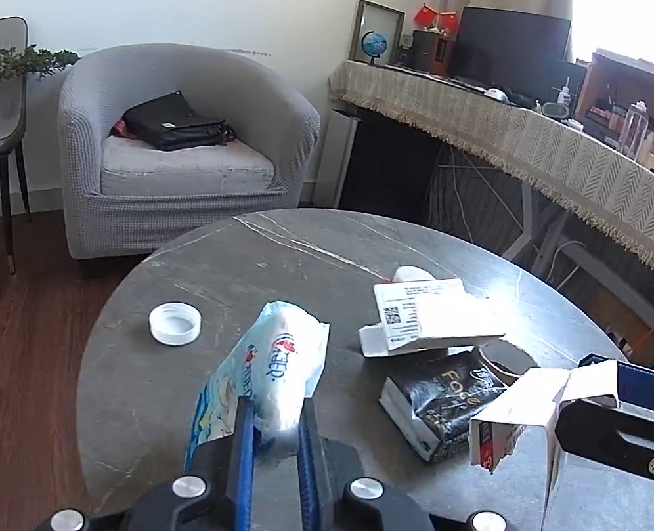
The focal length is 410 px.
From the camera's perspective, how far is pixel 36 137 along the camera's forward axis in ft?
3.869

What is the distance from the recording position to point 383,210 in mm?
1784

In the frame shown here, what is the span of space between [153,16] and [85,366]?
1.492 m

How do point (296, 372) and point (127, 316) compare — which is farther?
point (127, 316)

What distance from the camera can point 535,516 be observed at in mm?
170

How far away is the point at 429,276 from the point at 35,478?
73.7 centimetres

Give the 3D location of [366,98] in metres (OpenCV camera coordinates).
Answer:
(0.172, -0.669, 1.514)

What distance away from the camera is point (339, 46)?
5.209ft

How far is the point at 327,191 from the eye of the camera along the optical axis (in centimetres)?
174.6

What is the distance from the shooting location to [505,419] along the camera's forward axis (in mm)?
129

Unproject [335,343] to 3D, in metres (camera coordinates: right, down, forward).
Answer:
(0.006, 0.051, 0.261)

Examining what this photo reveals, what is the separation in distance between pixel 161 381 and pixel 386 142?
5.113ft

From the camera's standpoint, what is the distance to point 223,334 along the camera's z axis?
244 mm

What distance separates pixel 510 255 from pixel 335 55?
3.602 feet

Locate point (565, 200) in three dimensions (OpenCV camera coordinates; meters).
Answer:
(0.582, -0.169, 0.848)

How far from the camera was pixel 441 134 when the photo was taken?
1.199 meters

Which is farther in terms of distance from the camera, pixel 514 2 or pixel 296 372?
pixel 514 2

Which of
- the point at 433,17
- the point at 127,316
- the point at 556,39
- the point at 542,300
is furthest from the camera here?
the point at 433,17

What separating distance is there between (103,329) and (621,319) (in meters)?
1.286

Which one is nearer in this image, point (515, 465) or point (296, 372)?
point (296, 372)

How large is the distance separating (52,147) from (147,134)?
0.518 metres

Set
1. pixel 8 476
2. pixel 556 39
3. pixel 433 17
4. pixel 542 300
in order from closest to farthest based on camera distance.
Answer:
1. pixel 542 300
2. pixel 8 476
3. pixel 556 39
4. pixel 433 17

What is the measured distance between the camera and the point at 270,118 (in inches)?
44.52
